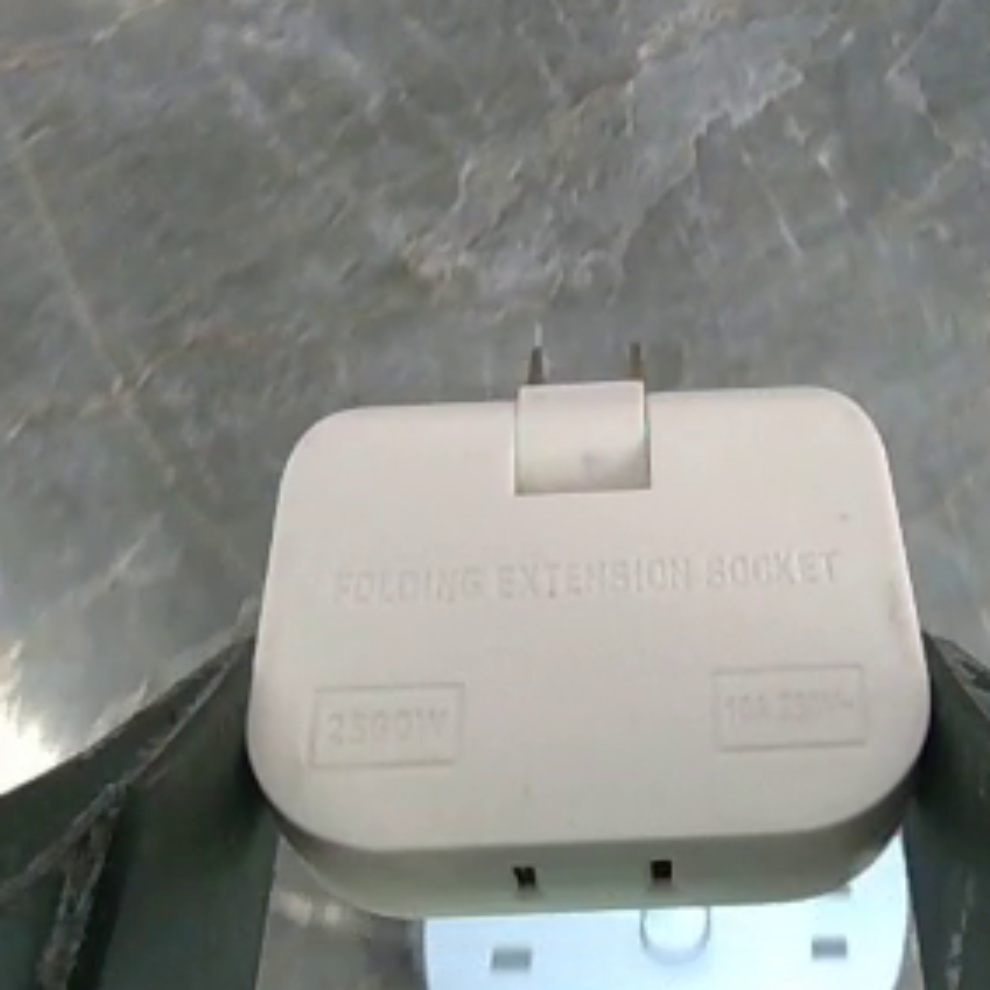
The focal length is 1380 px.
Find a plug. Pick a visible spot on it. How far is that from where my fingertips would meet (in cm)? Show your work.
Where the fingertips would meet: at (599, 678), depth ≈ 14.9 cm
Plug: at (589, 641), depth ≈ 13.2 cm
Forward = object depth − fingertip depth = 13.2 − 14.9 = -1.7 cm
Right of the fingertips ≈ -0.1 cm
Down from the fingertips ≈ -0.6 cm
Total distance = √(forward² + right² + down²) = √((-1.7)² + (-0.1)² + (-0.6)²) = 1.8 cm
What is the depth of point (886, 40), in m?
0.308
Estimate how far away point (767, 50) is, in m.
0.300
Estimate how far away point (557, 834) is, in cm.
12.1
